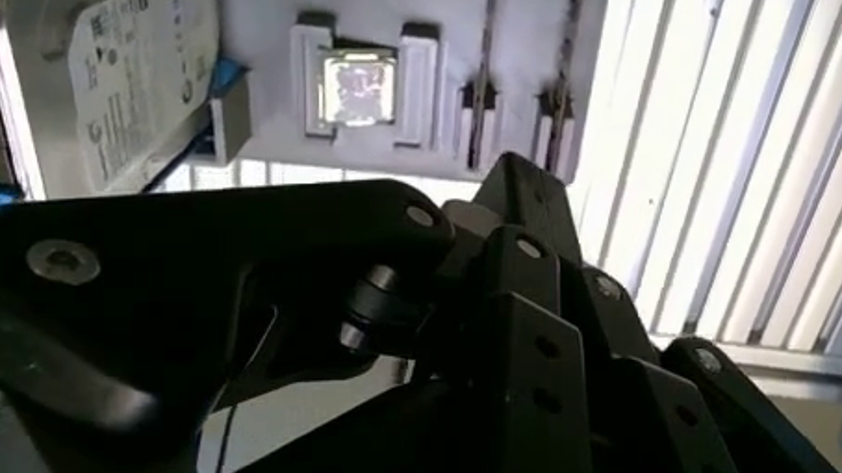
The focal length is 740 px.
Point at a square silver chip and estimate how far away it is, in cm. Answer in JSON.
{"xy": [357, 89], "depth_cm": 33.6}
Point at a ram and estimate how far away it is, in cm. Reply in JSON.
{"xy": [490, 6], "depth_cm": 32.2}
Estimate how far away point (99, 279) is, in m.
0.076
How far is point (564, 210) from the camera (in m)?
0.149
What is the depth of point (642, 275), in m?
0.405
